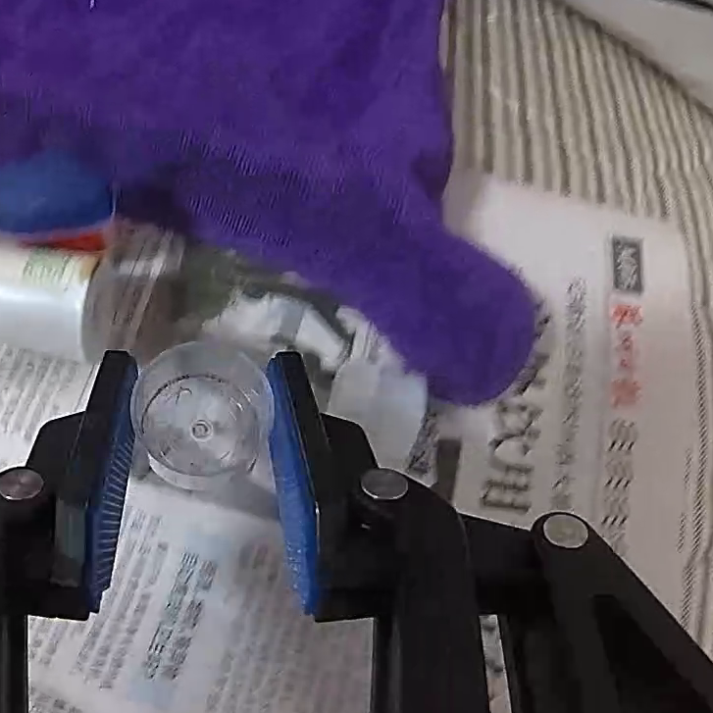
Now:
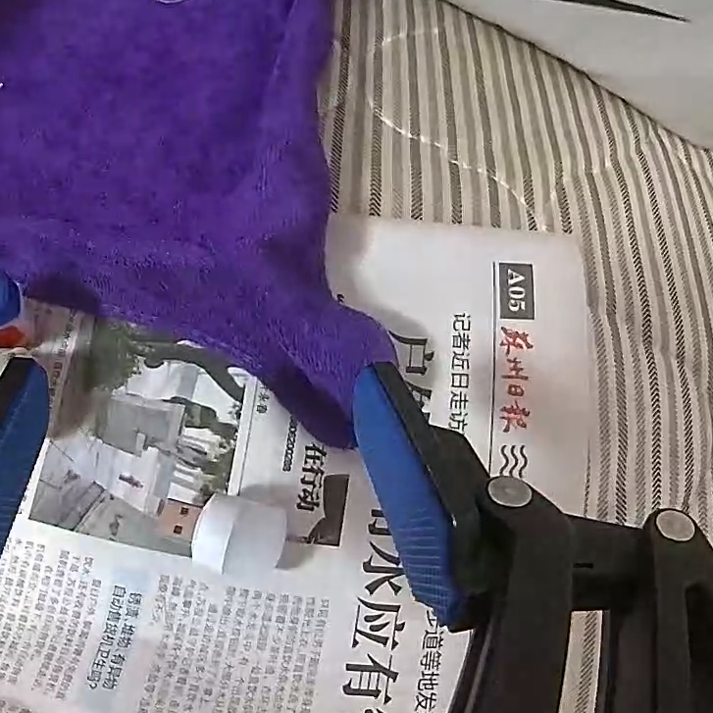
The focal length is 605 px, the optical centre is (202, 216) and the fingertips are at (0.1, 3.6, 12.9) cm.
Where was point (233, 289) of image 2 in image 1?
[368, 210]
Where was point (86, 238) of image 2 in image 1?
[203, 136]
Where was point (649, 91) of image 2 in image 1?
out of view
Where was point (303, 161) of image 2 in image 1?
[435, 100]
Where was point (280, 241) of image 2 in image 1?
[422, 166]
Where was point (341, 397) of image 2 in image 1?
[476, 339]
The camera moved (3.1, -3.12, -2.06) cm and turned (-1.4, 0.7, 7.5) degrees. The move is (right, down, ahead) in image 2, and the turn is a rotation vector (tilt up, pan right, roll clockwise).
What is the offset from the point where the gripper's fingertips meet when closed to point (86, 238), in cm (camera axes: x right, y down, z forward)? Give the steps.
Same point in image 1: (203, 136)
Lens distortion: small
With the camera's turn undone = (203, 136) rotated by (1.4, -0.7, -7.5) degrees = (184, 122)
Parallax in y = 122 - 238 = -116 px
Pixels from centre = 122 - 216 = -94 px
Depth = (focal length * move down - pixels from centre * move ahead) / parallax = (605 * (-3.12) - (-94) * (-2.06)) / (-116) = (-1887.6 - 193.64) / (-116) = -2081.24 / (-116) = 17.9 cm
Right of the camera = (x - centre x) * depth / focal length = (86 - 202) * 17.9 / 605 = -3.4 cm
Down from the camera = (y - centre y) * depth / focal length = (238 - 216) * 17.9 / 605 = 0.7 cm
Offset = (right, down, depth) - fingertips = (-3.4, 0.7, 17.9) - (0.1, 3.6, 12.9) = (-3.5, -2.9, 5.0) cm
If I closed now, would that point be between the fingertips? no
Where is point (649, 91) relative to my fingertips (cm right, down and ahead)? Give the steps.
Same point in image 1: out of view, so can't triangulate
Depth ~ 21.2 cm
Right of the camera ~ 20.0 cm
Down from the camera ~ -5.6 cm
Offset = (right, down, depth) - fingertips = (20.0, -5.6, 21.2) - (0.1, 3.6, 12.9) = (19.9, -9.2, 8.3) cm
If I closed now, would that point be between the fingertips? no
